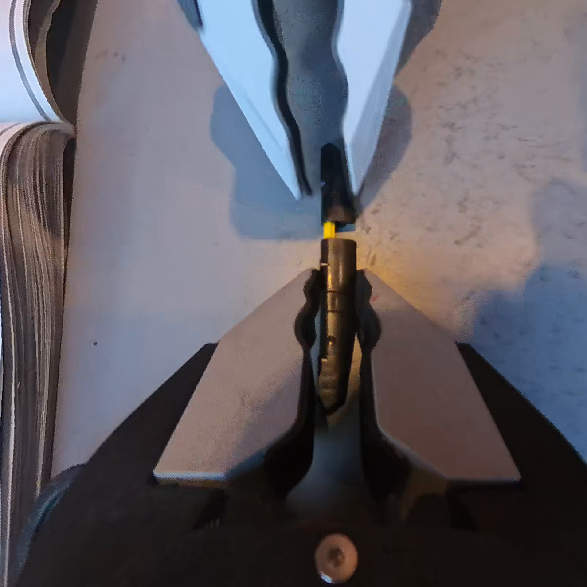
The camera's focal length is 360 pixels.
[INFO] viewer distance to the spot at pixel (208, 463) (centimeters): 6.7
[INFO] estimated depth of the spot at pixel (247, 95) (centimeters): 13.3
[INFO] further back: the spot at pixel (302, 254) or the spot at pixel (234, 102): spot at pixel (234, 102)
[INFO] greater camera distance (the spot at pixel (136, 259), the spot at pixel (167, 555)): spot at pixel (136, 259)
